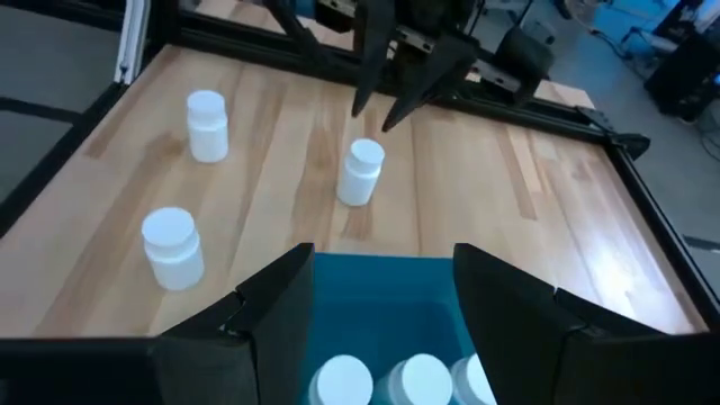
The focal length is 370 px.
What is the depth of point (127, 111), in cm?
42.5
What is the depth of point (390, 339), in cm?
32.5
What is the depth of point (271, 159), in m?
0.43
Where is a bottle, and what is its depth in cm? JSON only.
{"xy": [360, 169], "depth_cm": 37.5}
